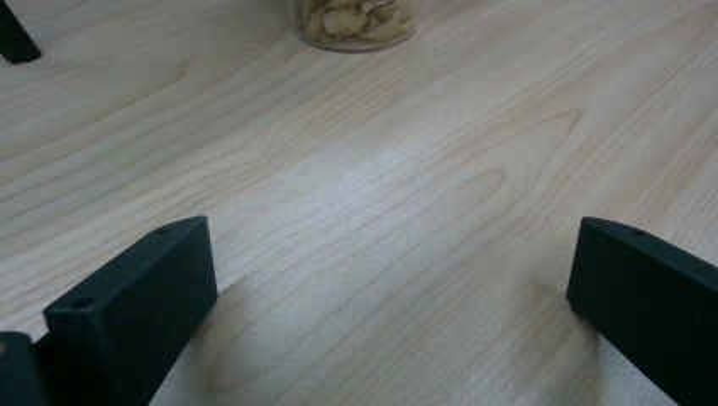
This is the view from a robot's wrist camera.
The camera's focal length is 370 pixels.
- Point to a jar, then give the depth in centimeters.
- (354,26), 21 cm
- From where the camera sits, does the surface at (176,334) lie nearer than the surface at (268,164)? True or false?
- true
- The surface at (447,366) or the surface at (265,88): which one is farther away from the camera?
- the surface at (265,88)
